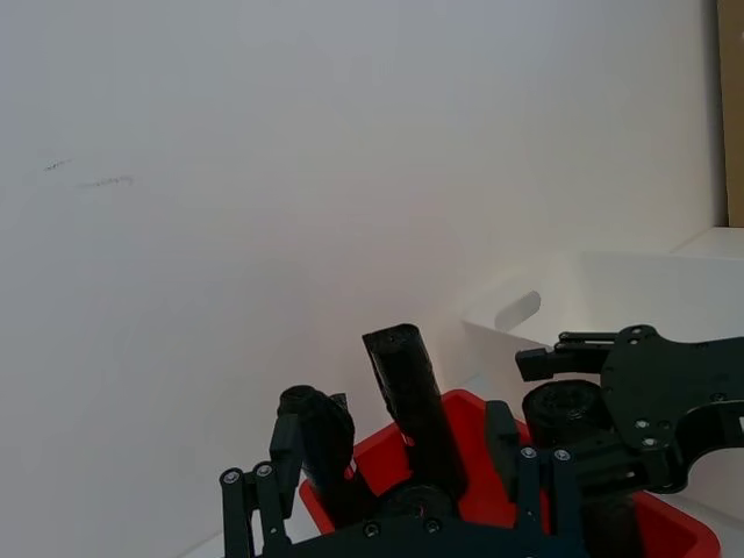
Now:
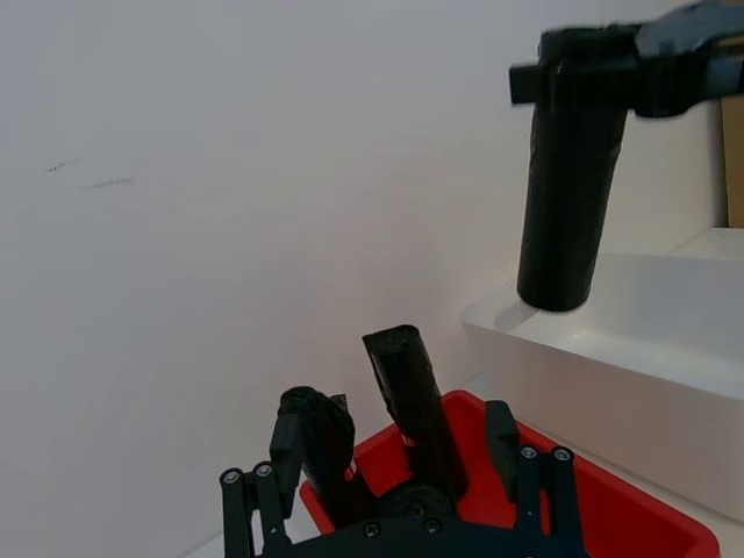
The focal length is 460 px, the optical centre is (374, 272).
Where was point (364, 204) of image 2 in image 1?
[363, 202]
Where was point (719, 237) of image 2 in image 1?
[719, 236]
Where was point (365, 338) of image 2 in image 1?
[365, 337]
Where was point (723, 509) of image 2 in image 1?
[724, 508]
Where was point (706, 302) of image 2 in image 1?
[706, 301]
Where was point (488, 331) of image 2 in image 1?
[488, 330]
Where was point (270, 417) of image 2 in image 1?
[270, 417]
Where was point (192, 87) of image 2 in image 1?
[191, 86]
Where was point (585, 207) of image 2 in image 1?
moved
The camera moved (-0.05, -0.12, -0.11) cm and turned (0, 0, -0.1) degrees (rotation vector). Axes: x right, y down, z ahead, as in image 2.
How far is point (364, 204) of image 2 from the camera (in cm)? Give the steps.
In image 1: (363, 202)
Lens distortion: small
With the camera's turn undone = (363, 202) rotated by (0, 0, 0.1) degrees = (363, 202)
Disparity in y = 202 - 204 = -2 px, too small to triangulate
Estimated depth: about 48.7 cm
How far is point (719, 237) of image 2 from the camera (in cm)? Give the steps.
In image 1: (719, 236)
Lens distortion: small
With the camera's turn undone = (719, 236) rotated by (0, 0, 0.1) degrees = (719, 237)
Disparity in x = 719 - 719 = 0 px, too small to triangulate
Estimated depth: about 74.3 cm
